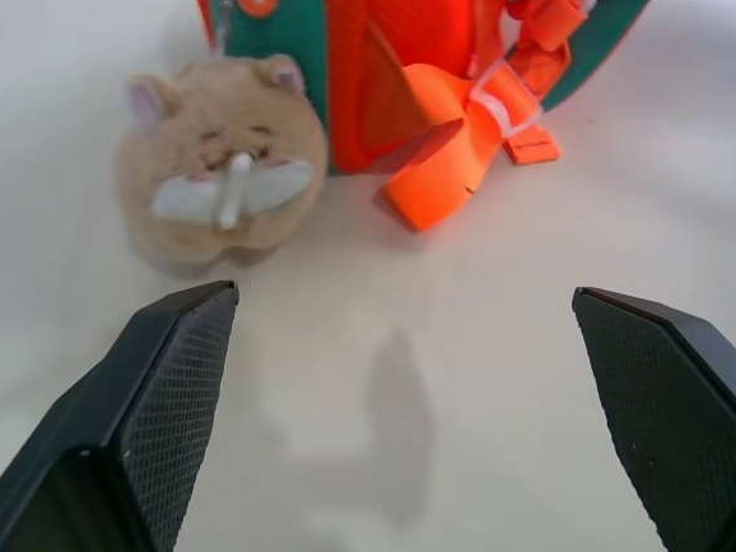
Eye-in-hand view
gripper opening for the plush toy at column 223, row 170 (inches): 2.9
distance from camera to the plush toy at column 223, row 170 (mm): 166
